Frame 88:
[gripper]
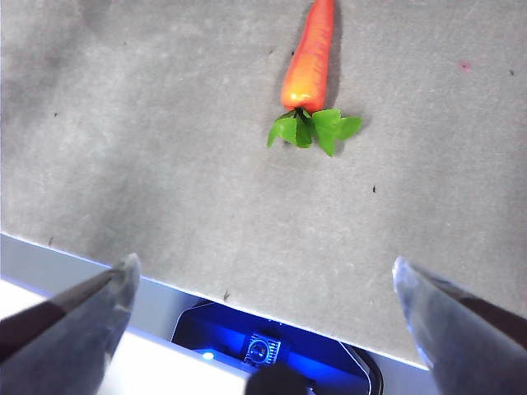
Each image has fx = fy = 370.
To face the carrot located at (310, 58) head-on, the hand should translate 4 cm right and 7 cm up.
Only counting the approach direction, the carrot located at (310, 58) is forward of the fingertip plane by 24 cm.
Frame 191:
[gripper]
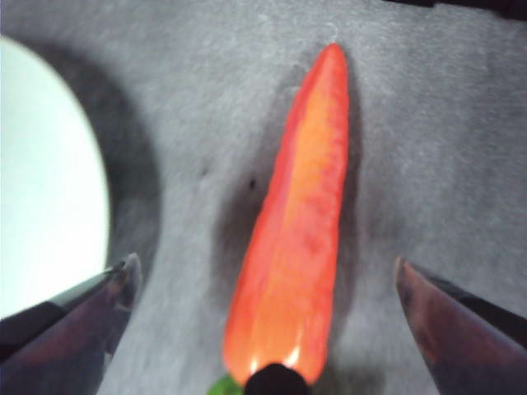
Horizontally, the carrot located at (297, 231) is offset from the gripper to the right.
